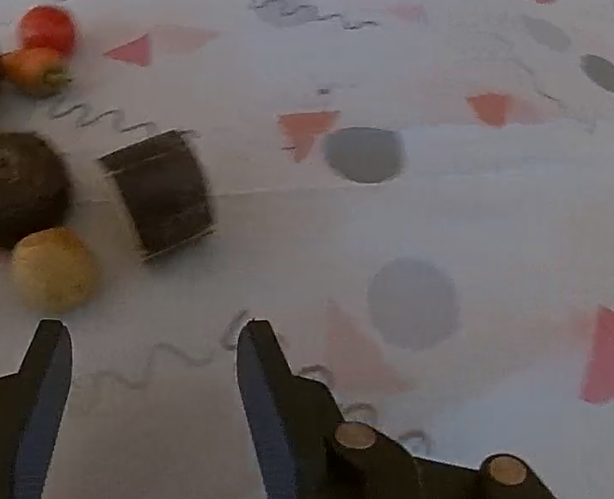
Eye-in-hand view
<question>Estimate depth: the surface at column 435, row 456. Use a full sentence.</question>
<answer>In this image, the depth of the surface at column 435, row 456 is roughly 0.138 meters.</answer>
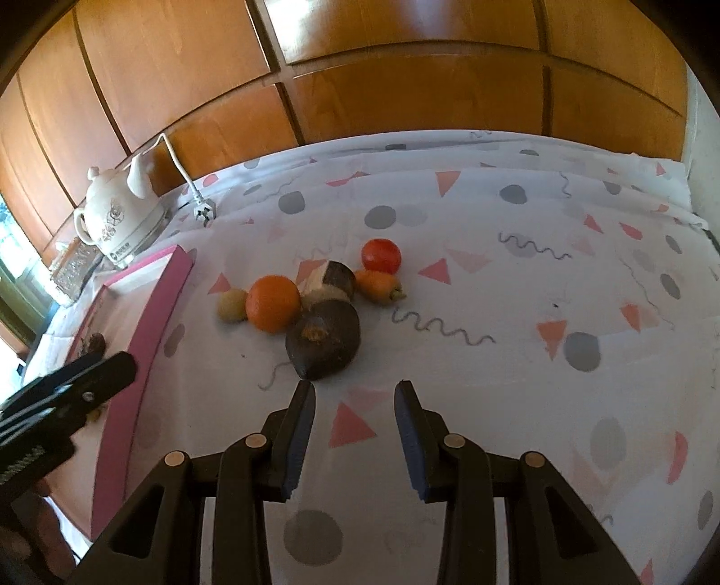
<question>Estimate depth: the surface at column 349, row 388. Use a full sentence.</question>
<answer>In this image, the depth of the surface at column 349, row 388 is roughly 0.155 meters.</answer>
